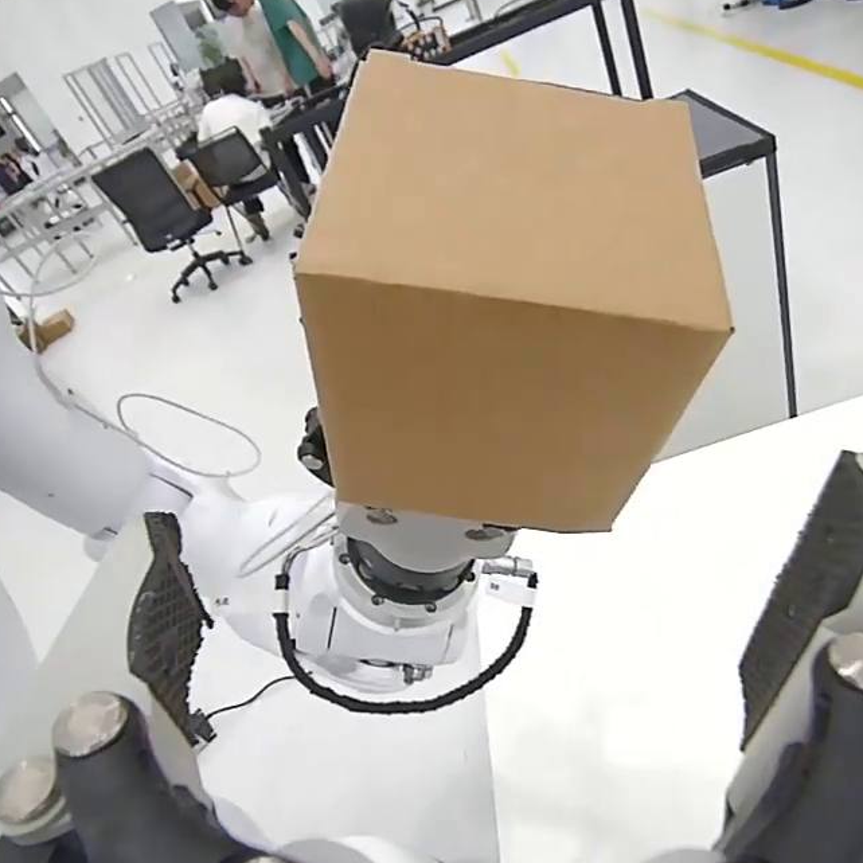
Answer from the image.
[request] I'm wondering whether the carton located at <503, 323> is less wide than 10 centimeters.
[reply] yes
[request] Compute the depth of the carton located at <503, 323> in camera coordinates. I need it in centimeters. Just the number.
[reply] 12.0
